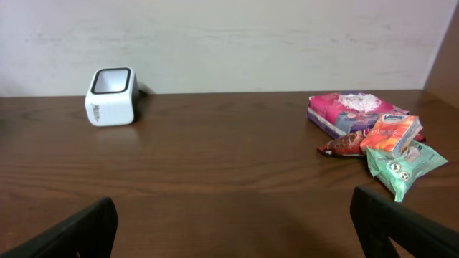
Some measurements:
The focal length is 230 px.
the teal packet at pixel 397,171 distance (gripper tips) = 311 mm
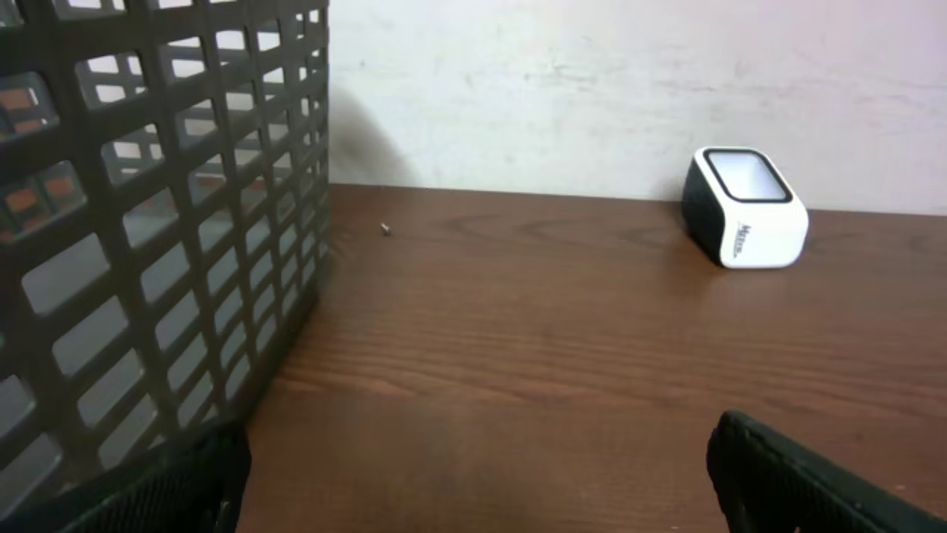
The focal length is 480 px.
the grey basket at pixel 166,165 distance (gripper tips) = 144 mm
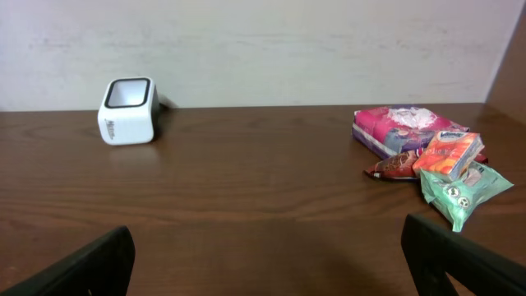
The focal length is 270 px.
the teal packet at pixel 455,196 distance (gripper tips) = 312 mm
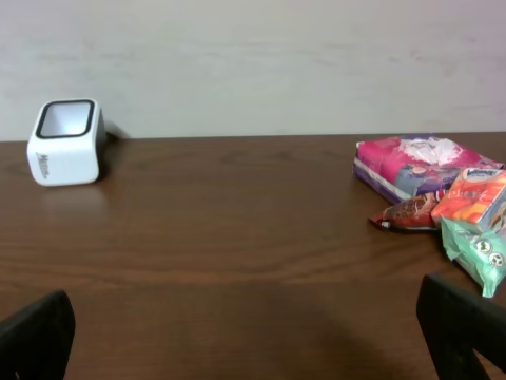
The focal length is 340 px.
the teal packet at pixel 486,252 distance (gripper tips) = 311 mm
